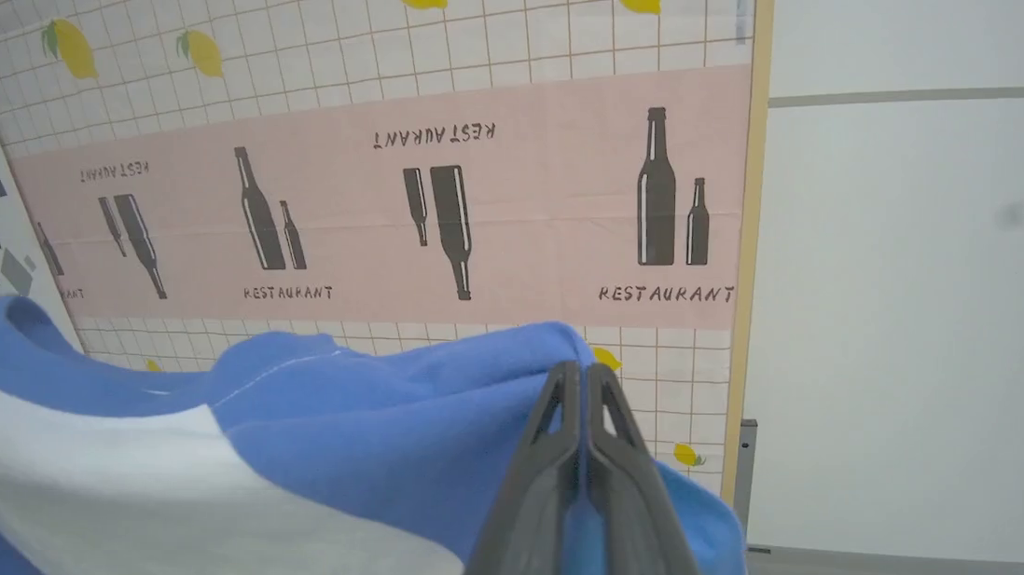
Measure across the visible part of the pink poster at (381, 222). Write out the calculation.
Physical span: about 31.4 cm
Edge pixels: (381, 102), (381, 320)
Span in pixels = 320 - 102 = 218 px
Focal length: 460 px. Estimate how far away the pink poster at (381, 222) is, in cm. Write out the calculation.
Depth = focal length * physical span / span in pixels = 460 * 31.4 / 218 = 66.3 cm
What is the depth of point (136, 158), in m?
0.717
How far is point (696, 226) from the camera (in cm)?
58.5
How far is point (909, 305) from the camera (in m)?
0.718
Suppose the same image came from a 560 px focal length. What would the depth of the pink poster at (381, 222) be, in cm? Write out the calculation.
Depth = focal length * physical span / span in pixels = 560 * 31.4 / 218 = 80.7 cm
